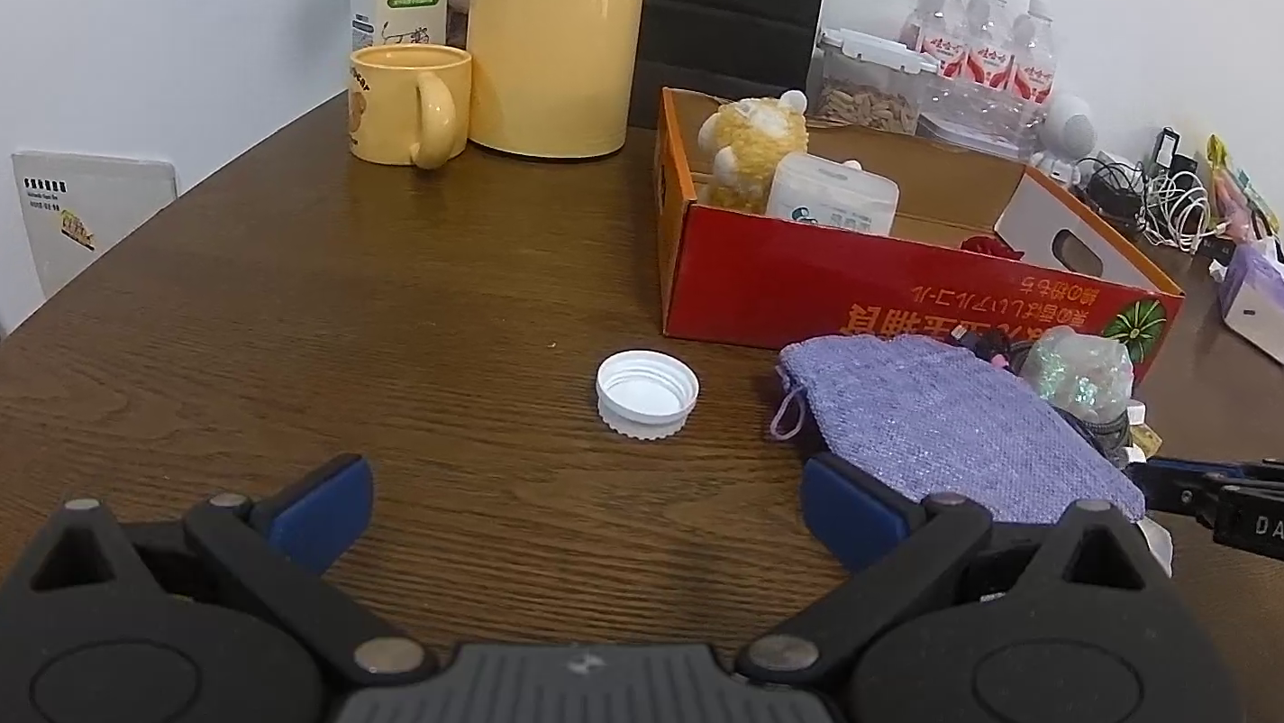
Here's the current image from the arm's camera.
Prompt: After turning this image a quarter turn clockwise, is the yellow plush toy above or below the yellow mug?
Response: below

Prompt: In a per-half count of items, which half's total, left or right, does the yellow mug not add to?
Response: right

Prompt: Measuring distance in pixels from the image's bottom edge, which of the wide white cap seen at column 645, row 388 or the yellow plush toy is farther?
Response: the yellow plush toy

